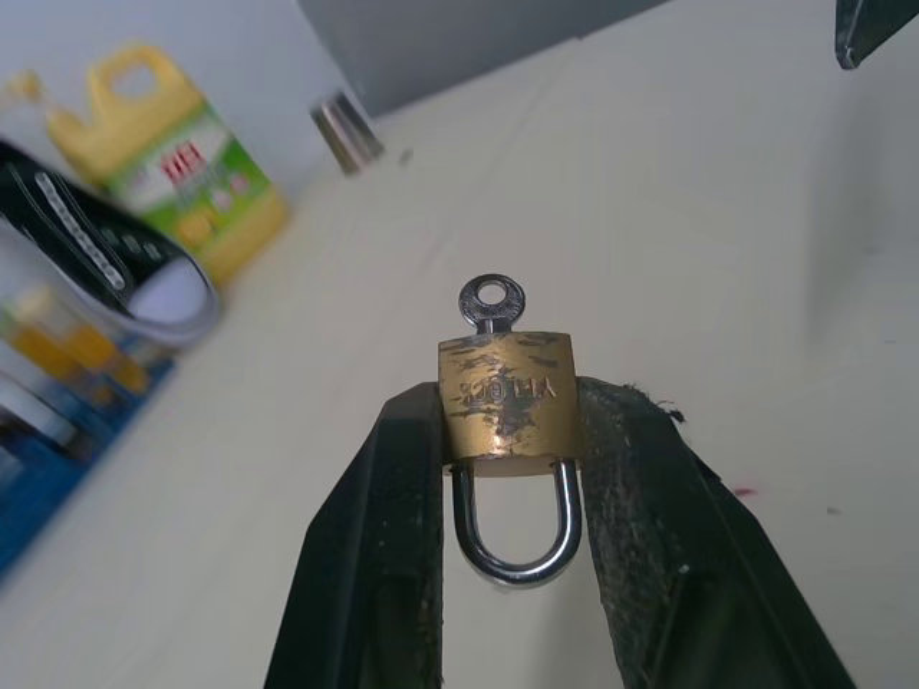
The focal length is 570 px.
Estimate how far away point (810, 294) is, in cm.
19.6
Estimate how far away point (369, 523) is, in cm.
6.4
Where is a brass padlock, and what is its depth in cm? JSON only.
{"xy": [509, 399], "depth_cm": 8.8}
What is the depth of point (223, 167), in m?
0.56
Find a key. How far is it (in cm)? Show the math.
Pixel: (491, 303)
Endpoints: (471, 324), (514, 280)
Size in pixels = √((514 - 471)² + (324 - 280)²) = 62 px
Real size ≈ 1.2 cm
Depth = focal length × real size / size in pixels = 570 × 1.2 / 62 = 11.0 cm
